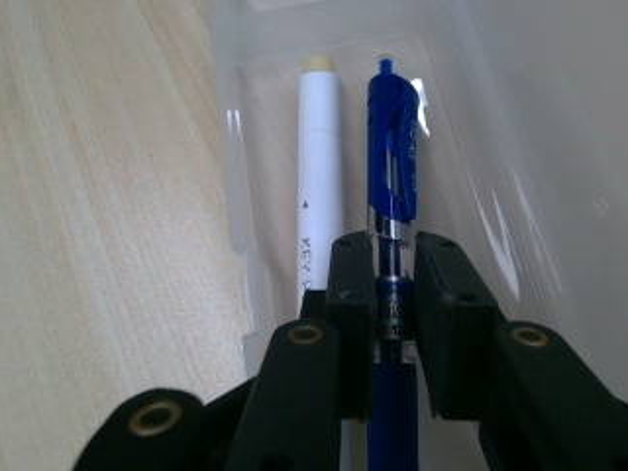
Q1. I'd like to know which is nearer the camera: the spot at (12, 269) or the spot at (497, 436).
[A] the spot at (12, 269) [B] the spot at (497, 436)
A1. B

Q2. Give me the range from the camera to the spot at (10, 181).
[A] 93 mm [B] 144 mm
A2. B

Q3. Figure out the depth difference between the spot at (81, 122) and the closer spot at (346, 279)
[A] 72 mm [B] 110 mm [C] 47 mm [D] 168 mm
A3. A

Q4. From where this photo was taken, how far away is the spot at (42, 228)?
[A] 300 mm [B] 138 mm
A4. B

Q5. How far is the spot at (346, 279) from the spot at (10, 181)?
[A] 125 mm [B] 78 mm [C] 48 mm
A5. A

Q6. Distance from the spot at (12, 269) to the spot at (497, 436)?
[A] 139 mm [B] 64 mm
A6. A

Q7. Next, the distance between the spot at (42, 228) and the spot at (59, 104).
[A] 45 mm [B] 27 mm [C] 76 mm [D] 127 mm
A7. A

